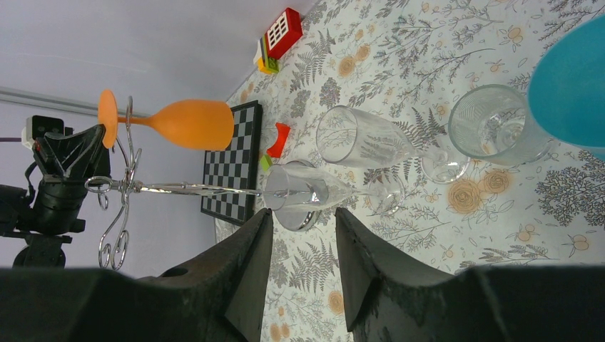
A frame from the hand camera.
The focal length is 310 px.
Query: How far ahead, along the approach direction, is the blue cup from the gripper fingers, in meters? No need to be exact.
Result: approx. 0.09 m
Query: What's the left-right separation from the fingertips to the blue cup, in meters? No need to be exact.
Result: 0.17 m to the right
